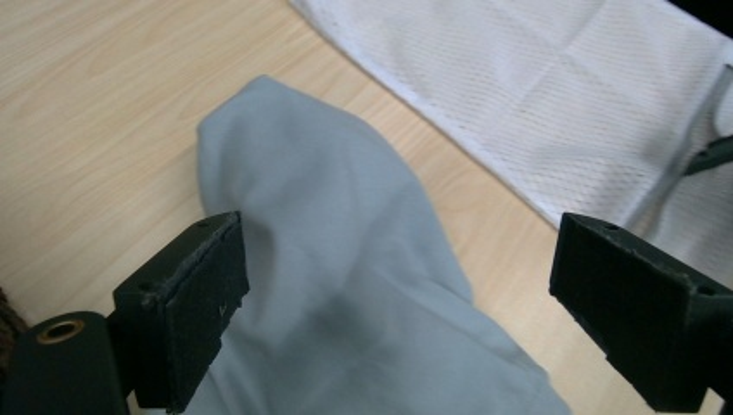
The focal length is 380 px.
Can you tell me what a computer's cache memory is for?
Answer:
It keeps frequently used data close at hand so the processor can get to it faster.
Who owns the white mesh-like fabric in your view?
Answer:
I can't tell who owns it from a photo.
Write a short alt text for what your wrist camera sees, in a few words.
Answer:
Open gripper above fabrics on a wooden surface
What distance separates the spot at (680, 277) from the camera? (in meters) Number only.
Answer:
0.063
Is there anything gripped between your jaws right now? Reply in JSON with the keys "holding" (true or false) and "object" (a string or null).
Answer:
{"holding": false, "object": null}
